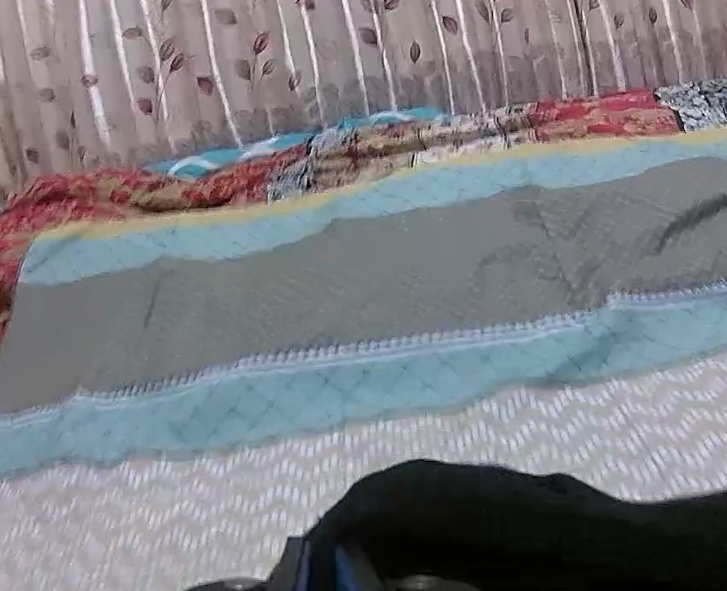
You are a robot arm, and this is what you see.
Comparing how far point (549, 211) and point (439, 396) are from the camera, the farther is point (549, 211).
The estimated depth of point (664, 19) from the camera is 119.5 centimeters.
The depth of point (595, 289) is 59.6 centimeters.
